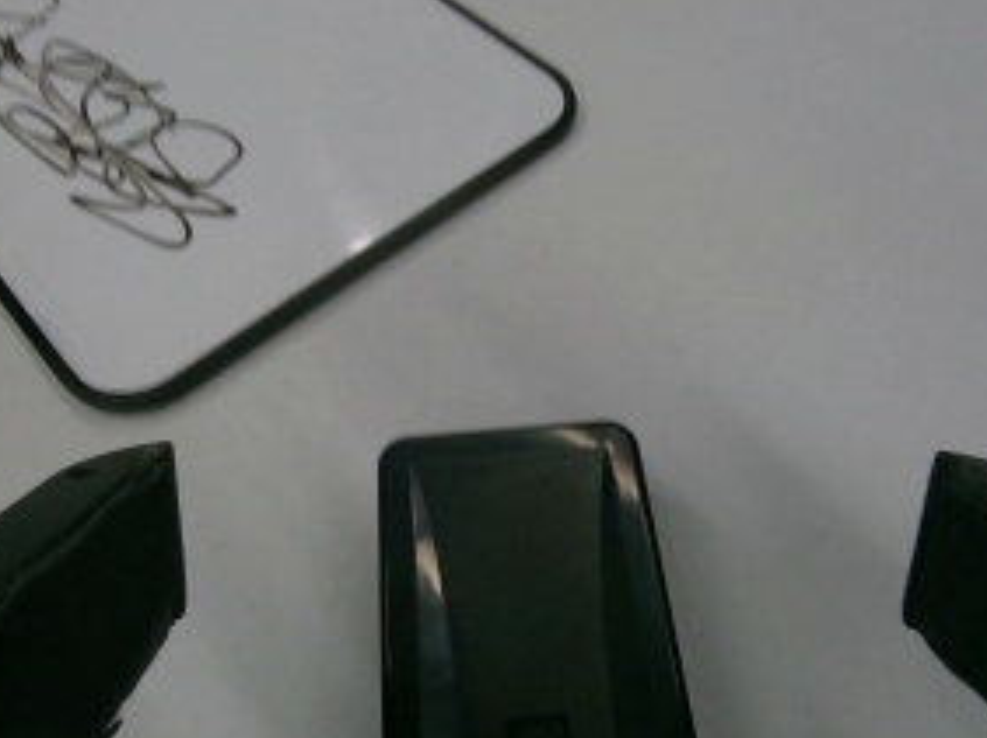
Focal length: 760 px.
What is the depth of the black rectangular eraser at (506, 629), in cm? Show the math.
True size: about 4.8 cm
Edges: (384, 632), (674, 627)
Size in pixels = sqrt((674 - 384)^2 + (632 - 627)^2) = 290 px
Depth = focal length * true size / size in pixels = 760 * 4.8 / 290 = 12.6 cm
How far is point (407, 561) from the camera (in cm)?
13.1
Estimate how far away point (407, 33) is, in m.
0.235
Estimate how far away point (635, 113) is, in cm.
21.9
